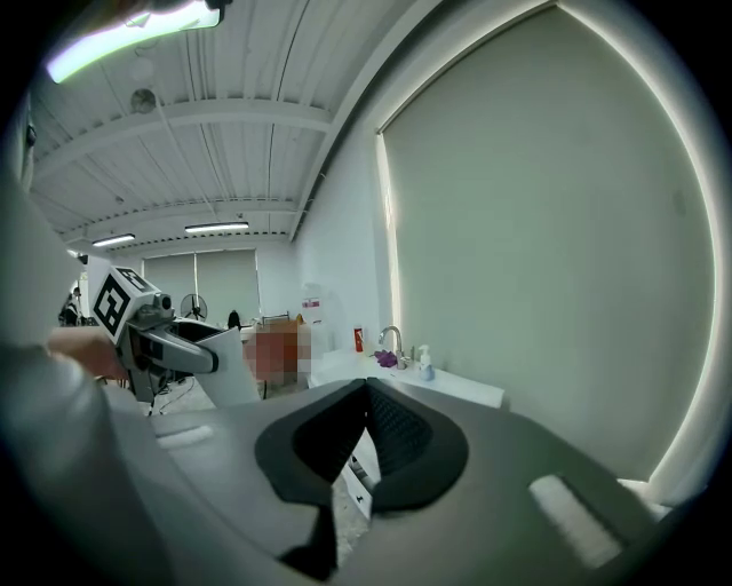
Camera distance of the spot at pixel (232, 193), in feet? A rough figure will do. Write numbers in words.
seven feet

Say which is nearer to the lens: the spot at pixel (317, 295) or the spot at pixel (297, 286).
the spot at pixel (317, 295)

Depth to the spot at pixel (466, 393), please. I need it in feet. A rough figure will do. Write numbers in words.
two feet

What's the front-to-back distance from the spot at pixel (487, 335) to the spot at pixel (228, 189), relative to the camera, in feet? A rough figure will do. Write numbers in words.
five feet

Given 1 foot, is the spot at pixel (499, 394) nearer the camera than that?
nope

